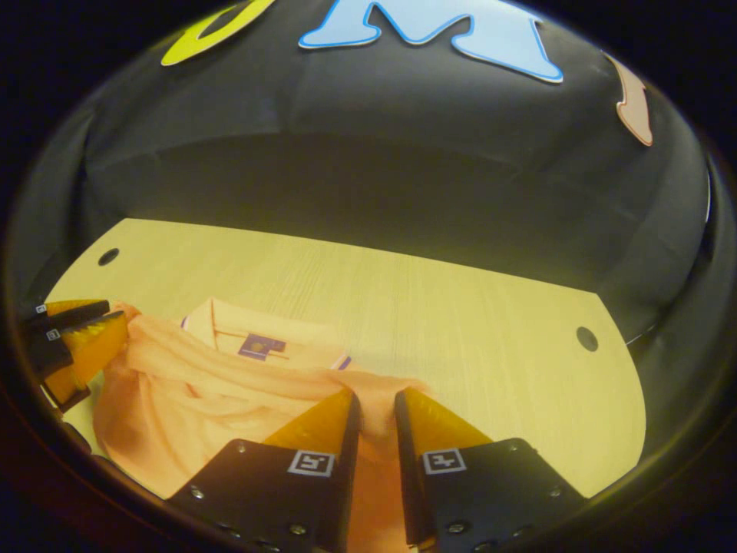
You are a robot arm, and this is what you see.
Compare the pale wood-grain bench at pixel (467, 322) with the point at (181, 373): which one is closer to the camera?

the point at (181, 373)

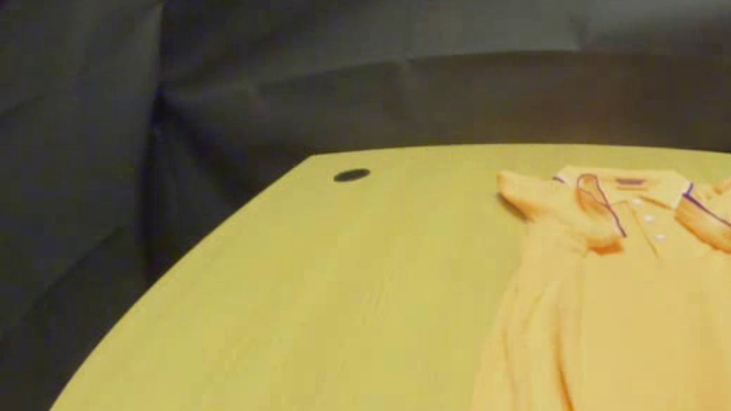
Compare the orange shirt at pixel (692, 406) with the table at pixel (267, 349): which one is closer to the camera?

the orange shirt

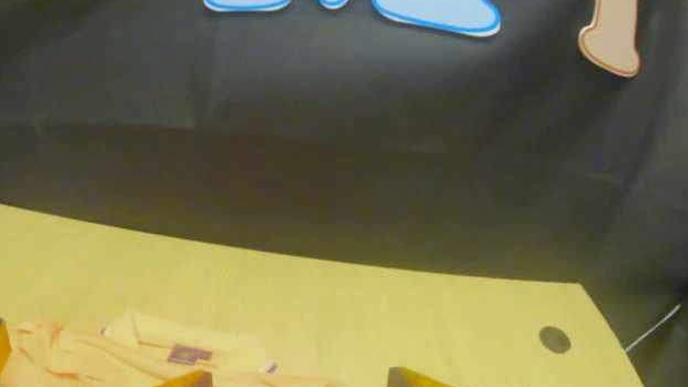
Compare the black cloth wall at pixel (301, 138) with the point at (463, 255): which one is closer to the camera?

the black cloth wall at pixel (301, 138)

